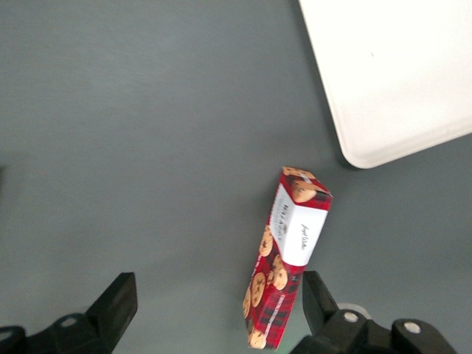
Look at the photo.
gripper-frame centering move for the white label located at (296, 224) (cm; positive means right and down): [+8, +3]
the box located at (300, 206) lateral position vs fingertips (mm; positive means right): +84
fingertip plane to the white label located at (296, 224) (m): 0.17
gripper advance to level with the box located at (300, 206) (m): 0.16
